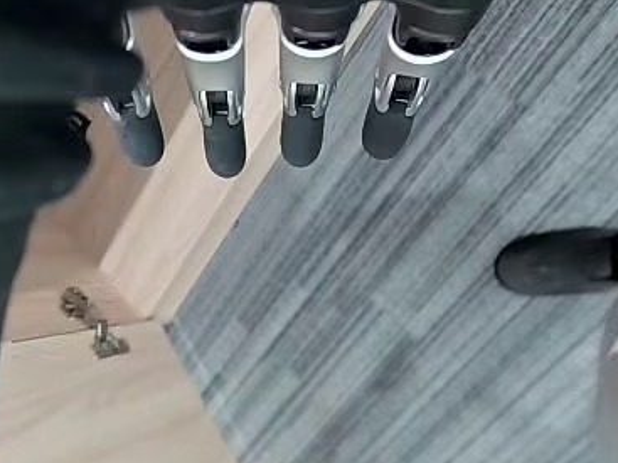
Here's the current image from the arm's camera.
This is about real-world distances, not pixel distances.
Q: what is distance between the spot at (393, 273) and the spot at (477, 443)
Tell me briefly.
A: Just about 19.9 cm.
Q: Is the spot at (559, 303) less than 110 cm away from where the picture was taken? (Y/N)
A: Y
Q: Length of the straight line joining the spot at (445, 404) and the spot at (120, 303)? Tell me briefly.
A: Estimated: 39.4 cm.
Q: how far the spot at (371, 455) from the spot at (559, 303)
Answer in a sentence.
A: It's about 25.6 cm.
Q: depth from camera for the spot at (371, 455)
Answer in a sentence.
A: The depth is 62.2 cm.
